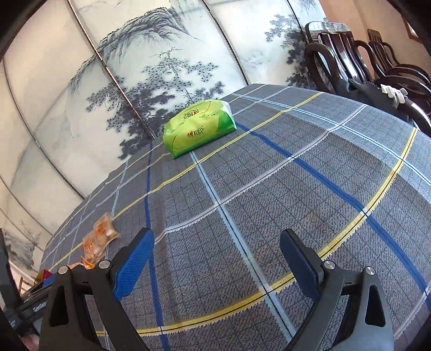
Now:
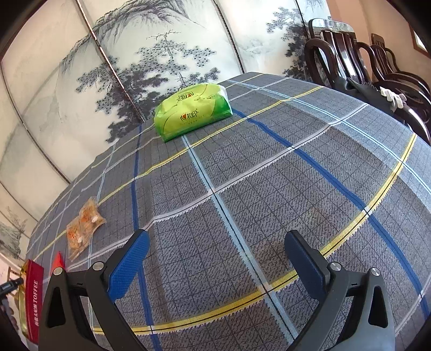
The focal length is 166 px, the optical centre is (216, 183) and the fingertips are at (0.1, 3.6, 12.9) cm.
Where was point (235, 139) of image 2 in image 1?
[238, 153]
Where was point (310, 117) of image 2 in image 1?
[309, 125]
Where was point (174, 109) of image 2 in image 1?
[181, 127]
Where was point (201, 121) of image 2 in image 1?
[207, 137]
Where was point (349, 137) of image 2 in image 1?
[347, 141]
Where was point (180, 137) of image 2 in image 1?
[188, 153]
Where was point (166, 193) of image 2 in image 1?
[176, 207]
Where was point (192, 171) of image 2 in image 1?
[200, 185]
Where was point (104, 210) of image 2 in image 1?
[118, 224]
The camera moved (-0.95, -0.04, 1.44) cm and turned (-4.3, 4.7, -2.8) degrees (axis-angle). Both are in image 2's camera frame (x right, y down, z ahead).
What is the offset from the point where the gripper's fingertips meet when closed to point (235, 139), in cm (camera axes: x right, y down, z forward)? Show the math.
Same point in image 1: (238, 153)
Lens distortion: small
Corrected for the turn = (238, 153) rotated by (4.3, -4.7, 2.8) degrees = (226, 141)
Disparity in x = 226 - 235 = -9 px, too small to triangulate
Depth by eye ~ 22.1 cm
Right of the camera = (x - centre x) * depth / focal length = (235 - 216) * 22.1 / 166 = 2.5 cm
Down from the camera = (y - centre y) * depth / focal length = (139 - 183) * 22.1 / 166 = -5.9 cm
From the fingertips = (right, down, depth) - fingertips = (2.5, -5.9, 22.1) - (0.1, 3.6, 12.9) = (2.4, -9.5, 9.2) cm
Is that point where the fingertips would close? no
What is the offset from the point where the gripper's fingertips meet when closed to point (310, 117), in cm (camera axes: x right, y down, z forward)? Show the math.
Same point in image 1: (309, 125)
Lens distortion: too large to triangulate
Depth by eye ~ 20.0 cm
Right of the camera ~ 13.7 cm
Down from the camera ~ -9.6 cm
From the fingertips = (right, down, depth) - fingertips = (13.7, -9.6, 20.0) - (0.1, 3.6, 12.9) = (13.6, -13.2, 7.1) cm
Is that point where the fingertips would close? no
